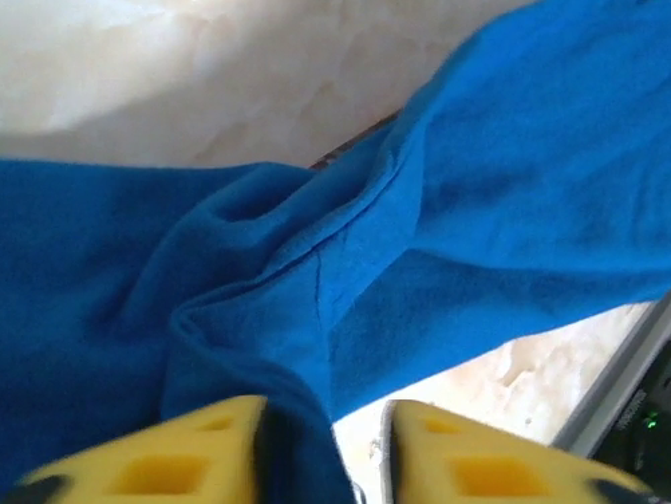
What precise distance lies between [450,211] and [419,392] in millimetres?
91

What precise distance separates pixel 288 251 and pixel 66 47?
73mm

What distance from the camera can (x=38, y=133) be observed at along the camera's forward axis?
0.122 metres

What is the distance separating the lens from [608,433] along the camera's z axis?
1.253 ft

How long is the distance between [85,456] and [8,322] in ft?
0.183

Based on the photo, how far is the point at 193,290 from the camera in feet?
0.413

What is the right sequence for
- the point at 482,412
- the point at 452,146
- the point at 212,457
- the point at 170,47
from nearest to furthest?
1. the point at 212,457
2. the point at 170,47
3. the point at 452,146
4. the point at 482,412

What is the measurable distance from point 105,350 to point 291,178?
64mm

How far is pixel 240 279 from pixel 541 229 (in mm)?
116

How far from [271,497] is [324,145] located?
118 millimetres

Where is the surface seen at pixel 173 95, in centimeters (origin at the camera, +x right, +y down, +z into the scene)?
(-4.4, -4.3, 14.2)

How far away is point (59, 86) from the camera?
0.404 ft

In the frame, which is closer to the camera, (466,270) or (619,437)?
(466,270)

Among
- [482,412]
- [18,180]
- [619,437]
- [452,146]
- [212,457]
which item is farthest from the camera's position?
[619,437]

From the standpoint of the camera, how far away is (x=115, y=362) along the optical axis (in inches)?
4.70

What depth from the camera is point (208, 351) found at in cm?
10.7

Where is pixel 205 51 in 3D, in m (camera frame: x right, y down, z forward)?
(-0.037, -0.057, 0.146)

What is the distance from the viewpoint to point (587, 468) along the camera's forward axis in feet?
0.226

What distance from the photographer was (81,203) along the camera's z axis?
12.0 centimetres

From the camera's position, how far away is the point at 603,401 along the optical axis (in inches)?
14.63

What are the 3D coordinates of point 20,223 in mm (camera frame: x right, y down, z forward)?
(-69, -6, 113)

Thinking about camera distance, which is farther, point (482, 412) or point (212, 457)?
point (482, 412)

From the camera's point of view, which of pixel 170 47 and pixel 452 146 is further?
pixel 452 146
